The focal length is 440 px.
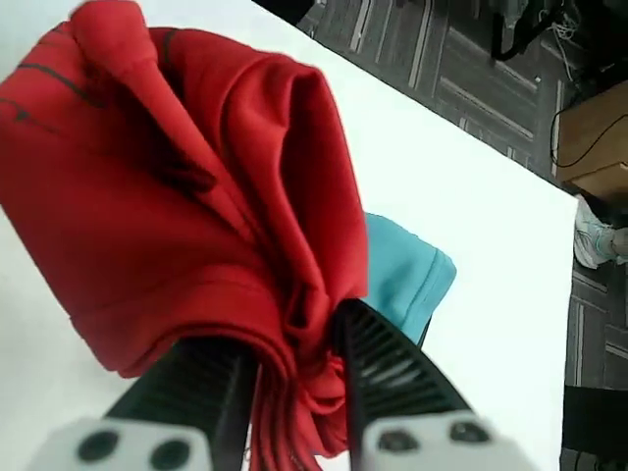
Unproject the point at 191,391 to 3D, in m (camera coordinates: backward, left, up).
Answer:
(-0.090, 0.027, -0.031)

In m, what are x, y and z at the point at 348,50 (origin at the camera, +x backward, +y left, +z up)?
(-1.391, -0.077, 0.581)

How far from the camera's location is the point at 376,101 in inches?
17.66

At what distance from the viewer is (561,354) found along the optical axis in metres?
0.484

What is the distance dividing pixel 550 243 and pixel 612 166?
1275mm

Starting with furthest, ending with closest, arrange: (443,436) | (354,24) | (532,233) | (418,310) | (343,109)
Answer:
(354,24)
(532,233)
(343,109)
(418,310)
(443,436)

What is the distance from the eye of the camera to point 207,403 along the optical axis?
0.086 metres

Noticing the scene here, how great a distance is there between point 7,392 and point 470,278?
0.393 m

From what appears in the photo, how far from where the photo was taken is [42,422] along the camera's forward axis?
276 mm

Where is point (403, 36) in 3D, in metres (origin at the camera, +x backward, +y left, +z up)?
(-1.516, -0.271, 0.679)

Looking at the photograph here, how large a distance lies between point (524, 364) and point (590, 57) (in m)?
2.054

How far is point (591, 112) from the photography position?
5.485ft

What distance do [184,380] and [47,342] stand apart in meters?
0.248

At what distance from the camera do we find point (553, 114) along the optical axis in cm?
178.3

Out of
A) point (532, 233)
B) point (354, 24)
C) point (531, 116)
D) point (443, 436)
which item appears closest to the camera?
point (443, 436)

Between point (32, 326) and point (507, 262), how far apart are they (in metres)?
0.432

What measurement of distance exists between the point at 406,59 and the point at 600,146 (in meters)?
0.765

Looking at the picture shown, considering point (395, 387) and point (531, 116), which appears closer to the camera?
point (395, 387)

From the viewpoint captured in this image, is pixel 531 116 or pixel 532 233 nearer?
pixel 532 233

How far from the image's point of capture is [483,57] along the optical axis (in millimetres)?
1674

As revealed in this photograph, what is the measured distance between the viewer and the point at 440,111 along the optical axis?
59.16 inches

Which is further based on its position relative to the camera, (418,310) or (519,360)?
(519,360)

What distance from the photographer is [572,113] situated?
174.3 centimetres
